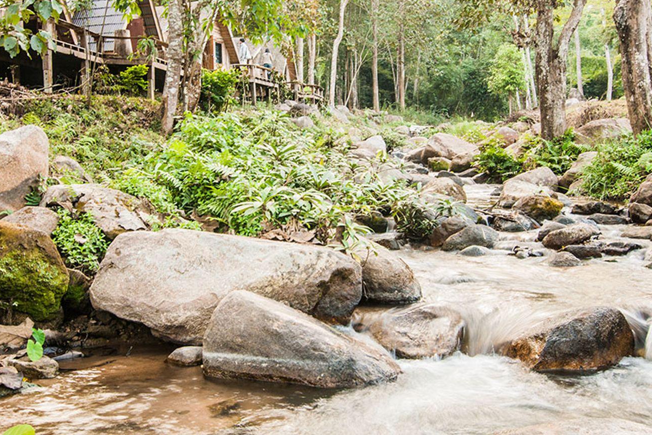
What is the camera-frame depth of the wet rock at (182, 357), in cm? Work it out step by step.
Edges: (165, 359), (202, 359)
Physical size across the line of sight: about 30.9 cm
Size in the image = 202 - 165 = 37 px
Focal length: about 590 px
Depth = focal length * physical size / size in the image = 590 * 30.9 / 37 = 492.7 cm
